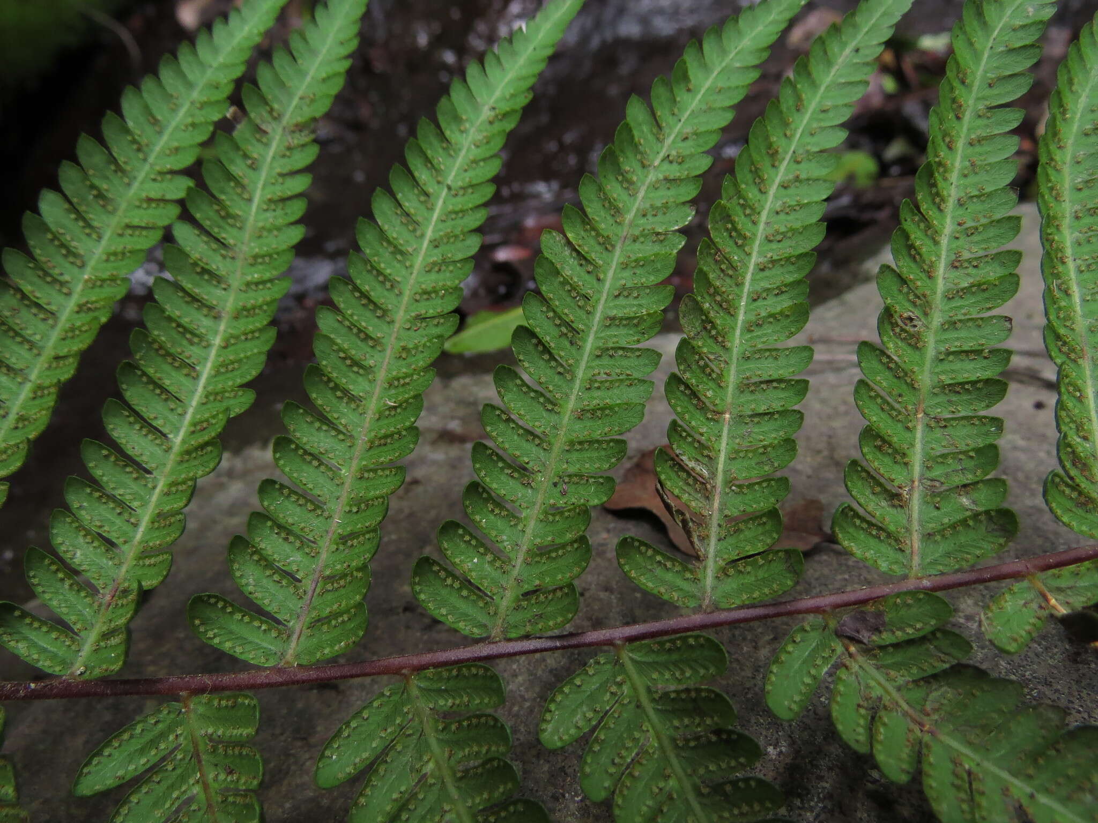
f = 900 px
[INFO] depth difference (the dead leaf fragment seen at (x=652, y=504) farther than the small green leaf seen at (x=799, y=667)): 55 mm
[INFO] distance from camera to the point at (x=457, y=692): 111 mm
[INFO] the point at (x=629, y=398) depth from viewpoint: 119 mm
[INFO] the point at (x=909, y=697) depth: 104 mm
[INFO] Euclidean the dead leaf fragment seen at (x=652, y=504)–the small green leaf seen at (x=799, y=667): 58 mm
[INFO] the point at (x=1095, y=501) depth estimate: 115 mm
